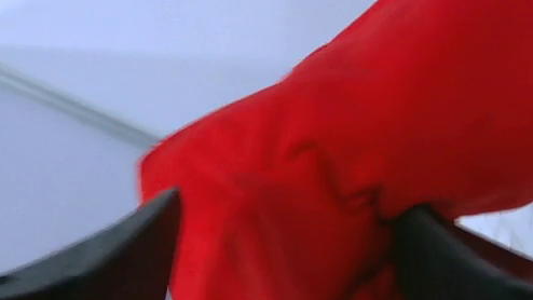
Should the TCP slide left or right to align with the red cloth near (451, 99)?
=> right
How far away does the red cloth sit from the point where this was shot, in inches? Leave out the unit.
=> 4.4
